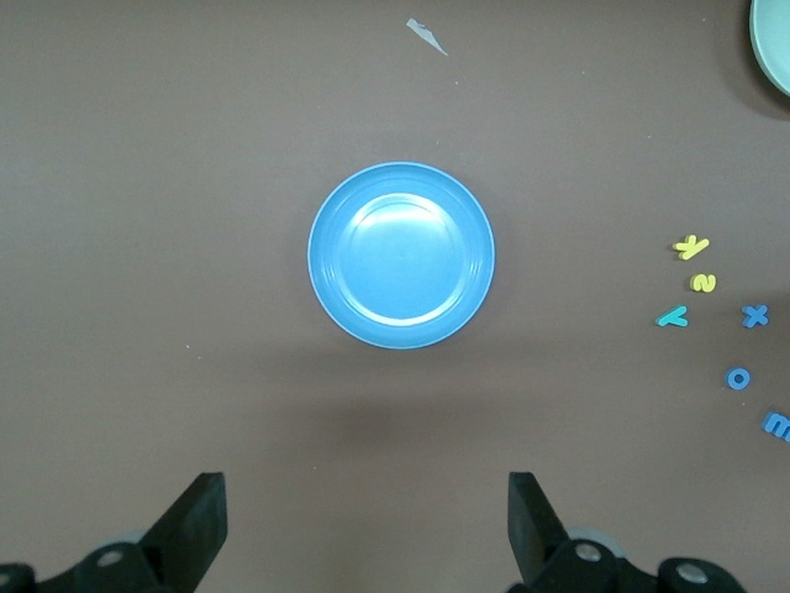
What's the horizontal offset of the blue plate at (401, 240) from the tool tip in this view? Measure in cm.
1.3cm to the right
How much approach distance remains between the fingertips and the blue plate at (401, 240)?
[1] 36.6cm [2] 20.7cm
1
